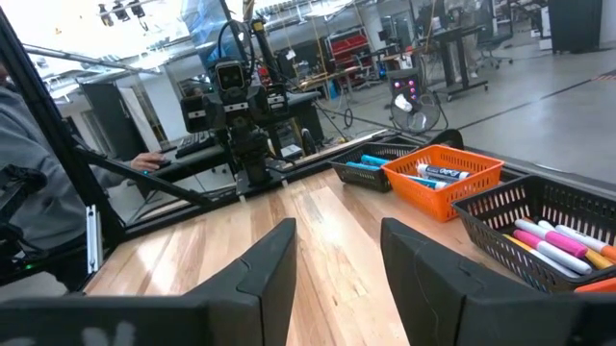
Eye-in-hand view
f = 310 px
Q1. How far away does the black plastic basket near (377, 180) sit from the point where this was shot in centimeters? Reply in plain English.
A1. Estimated at 55.8 centimeters.

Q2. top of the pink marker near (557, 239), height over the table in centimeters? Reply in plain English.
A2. It reaches 2.9 centimeters.

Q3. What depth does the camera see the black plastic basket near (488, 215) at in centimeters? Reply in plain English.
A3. Its depth is about 36.5 centimeters.

